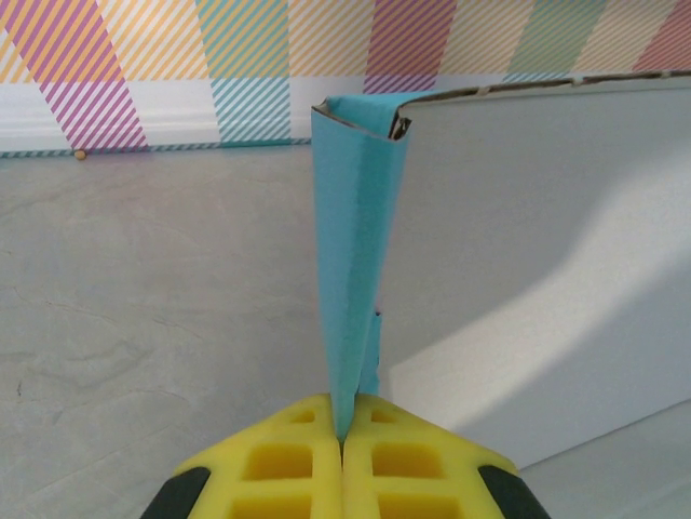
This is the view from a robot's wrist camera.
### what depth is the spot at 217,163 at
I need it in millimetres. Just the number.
500

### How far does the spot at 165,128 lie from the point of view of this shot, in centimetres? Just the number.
50.4

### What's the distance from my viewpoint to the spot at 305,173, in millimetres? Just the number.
500

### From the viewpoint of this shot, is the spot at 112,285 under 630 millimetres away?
yes

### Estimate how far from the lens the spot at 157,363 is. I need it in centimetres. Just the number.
36.4

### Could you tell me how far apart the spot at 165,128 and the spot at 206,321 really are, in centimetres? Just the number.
25.7

